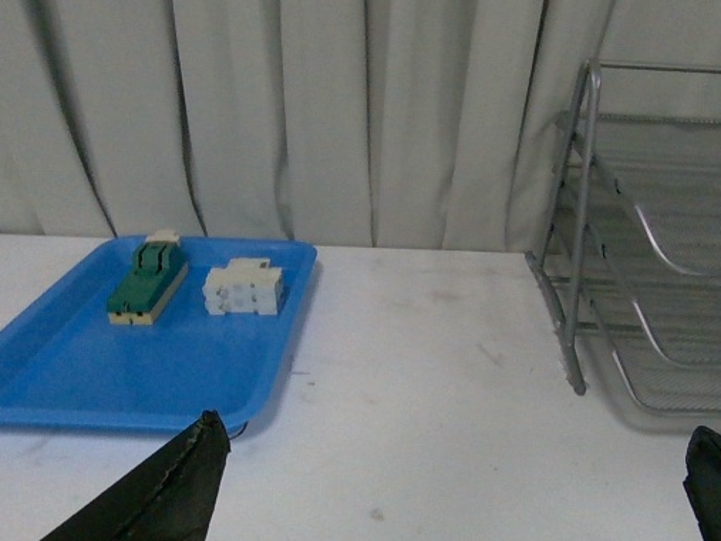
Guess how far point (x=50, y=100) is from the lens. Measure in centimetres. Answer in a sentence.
Along the camera's viewing axis, point (x=50, y=100) is 68 cm out.
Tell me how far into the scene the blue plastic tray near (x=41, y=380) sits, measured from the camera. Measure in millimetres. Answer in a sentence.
The distance between the lens and the blue plastic tray near (x=41, y=380) is 522 mm.
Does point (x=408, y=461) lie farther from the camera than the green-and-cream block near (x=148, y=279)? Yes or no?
No
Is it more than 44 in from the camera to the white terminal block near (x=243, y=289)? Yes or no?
No
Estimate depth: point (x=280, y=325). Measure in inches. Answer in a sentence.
The distance between the lens and point (x=280, y=325) is 22 in.
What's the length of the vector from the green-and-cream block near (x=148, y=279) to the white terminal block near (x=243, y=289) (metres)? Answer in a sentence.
Taking depth into account, the green-and-cream block near (x=148, y=279) and the white terminal block near (x=243, y=289) are 0.11 m apart.
